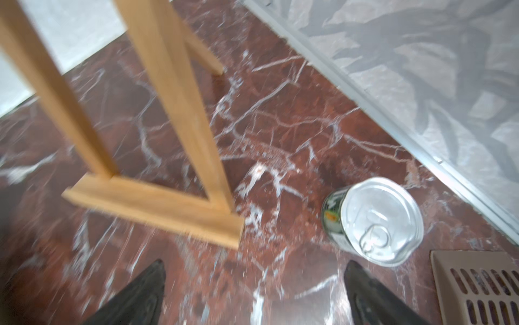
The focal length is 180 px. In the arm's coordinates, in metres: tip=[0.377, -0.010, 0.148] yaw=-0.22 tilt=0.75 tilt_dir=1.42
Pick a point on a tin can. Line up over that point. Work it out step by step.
Tin can: pixel (376, 219)
Going straight down, the gripper lands at: (261, 240)
Gap right in the image ≈ 0.111 m
Gap up in the image ≈ 0.024 m
Image right, in the arm's axes = (cos(yaw), sin(yaw)) = (cos(-0.22), sin(-0.22)) = (0.976, -0.218)
Image up, in the arm's axes = (-sin(yaw), cos(yaw)) = (0.218, 0.976)
Move = gap right × image right + gap up × image up = 0.111 × (0.976, -0.218) + 0.024 × (0.218, 0.976) = (0.114, -0.001) m
Target = tip + move = (0.377, -0.010) + (0.114, -0.001) = (0.491, -0.011) m
Length of the move = √(0.114² + (-0.001)²) = 0.114 m
Lined up before the move (within 0.02 m)? 0.114 ≥ 0.02, so no
